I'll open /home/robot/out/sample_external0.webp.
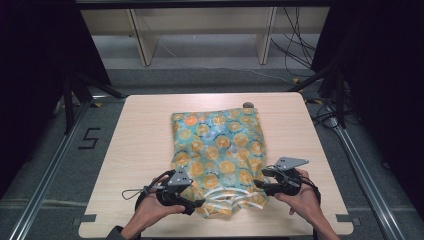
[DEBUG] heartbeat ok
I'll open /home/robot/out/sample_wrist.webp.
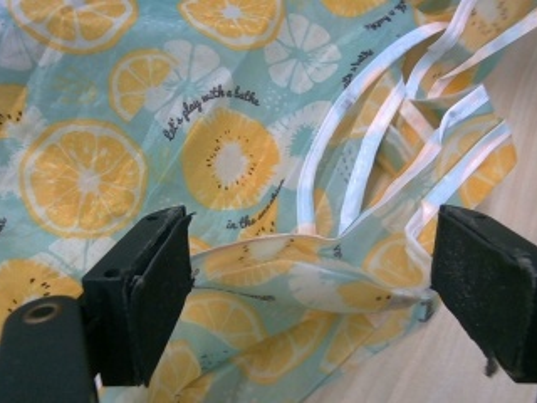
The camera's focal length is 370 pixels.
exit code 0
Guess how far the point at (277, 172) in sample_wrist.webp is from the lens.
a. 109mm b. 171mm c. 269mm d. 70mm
b
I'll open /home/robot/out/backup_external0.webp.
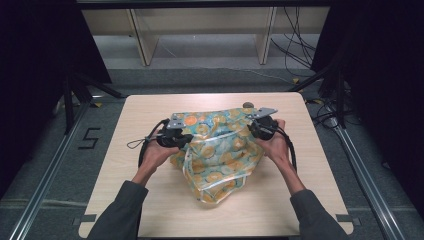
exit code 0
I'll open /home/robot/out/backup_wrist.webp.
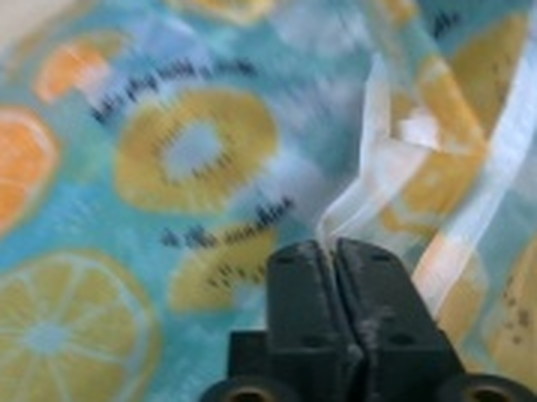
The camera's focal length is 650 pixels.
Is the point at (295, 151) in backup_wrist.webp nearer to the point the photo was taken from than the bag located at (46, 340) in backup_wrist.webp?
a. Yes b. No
b
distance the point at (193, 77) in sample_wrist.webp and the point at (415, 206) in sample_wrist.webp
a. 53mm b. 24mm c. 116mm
c
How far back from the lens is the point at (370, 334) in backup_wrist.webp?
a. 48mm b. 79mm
b
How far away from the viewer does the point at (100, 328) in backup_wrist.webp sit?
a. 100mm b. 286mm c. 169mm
c
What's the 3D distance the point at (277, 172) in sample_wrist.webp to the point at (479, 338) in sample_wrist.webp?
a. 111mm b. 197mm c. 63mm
a
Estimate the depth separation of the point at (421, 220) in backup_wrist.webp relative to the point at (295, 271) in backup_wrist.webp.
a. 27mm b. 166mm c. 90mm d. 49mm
d
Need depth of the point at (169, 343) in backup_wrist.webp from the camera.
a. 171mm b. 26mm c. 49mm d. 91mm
a
